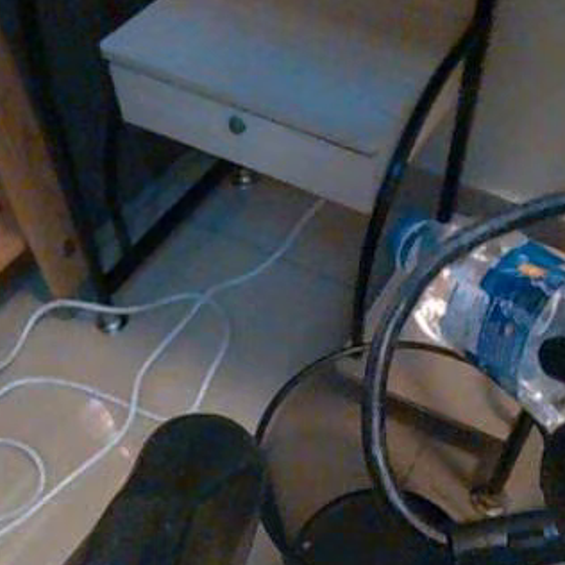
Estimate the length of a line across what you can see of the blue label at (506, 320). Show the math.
True span: about 5.3 cm
Opposite edges: (482, 369), (543, 248)
Span in the image = sqrt((543 - 482)^2 + (369 - 248)^2) = 136 px
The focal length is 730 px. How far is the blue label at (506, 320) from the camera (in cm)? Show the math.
Depth = focal length * true span / span in the image = 730 * 5.3 / 136 = 28.4 cm
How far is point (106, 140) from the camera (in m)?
0.809
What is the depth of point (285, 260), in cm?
100.6
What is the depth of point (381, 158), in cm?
68.2
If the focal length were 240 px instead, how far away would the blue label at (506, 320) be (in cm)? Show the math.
Depth = focal length * true span / span in the image = 240 * 5.3 / 136 = 9.4 cm
